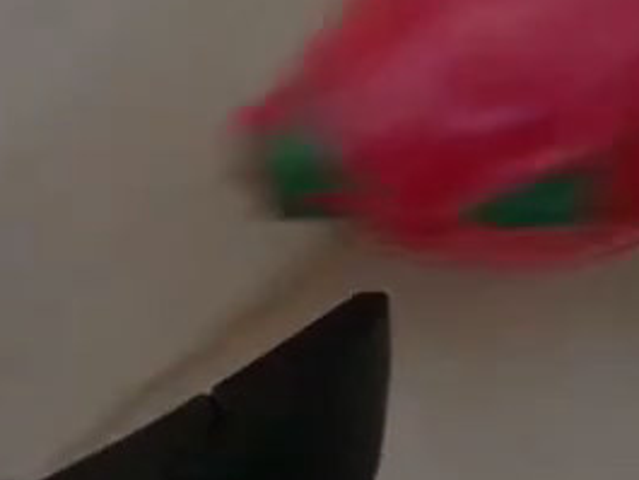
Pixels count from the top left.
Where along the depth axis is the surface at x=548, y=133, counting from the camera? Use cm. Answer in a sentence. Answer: The distance from the camera to the surface at x=548, y=133 is 8.8 centimeters.
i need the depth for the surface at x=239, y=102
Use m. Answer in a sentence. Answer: Relative to the camera, the surface at x=239, y=102 sits at a depth of 0.128 meters.
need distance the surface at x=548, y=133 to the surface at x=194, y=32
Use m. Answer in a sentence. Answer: distance from the surface at x=548, y=133 to the surface at x=194, y=32 is roughly 0.063 meters
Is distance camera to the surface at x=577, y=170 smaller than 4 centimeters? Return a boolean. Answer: False
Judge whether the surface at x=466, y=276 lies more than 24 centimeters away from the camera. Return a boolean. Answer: False
